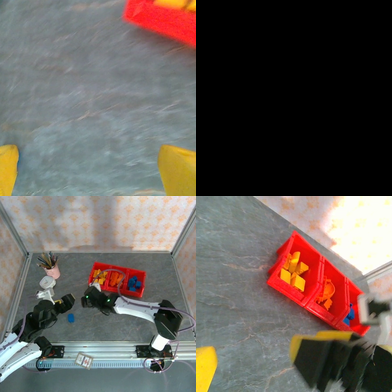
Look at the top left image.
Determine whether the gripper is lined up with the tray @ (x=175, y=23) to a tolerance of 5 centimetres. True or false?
False.
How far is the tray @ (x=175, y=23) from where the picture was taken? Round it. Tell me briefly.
The z-distance from the camera to the tray @ (x=175, y=23) is 18 centimetres.
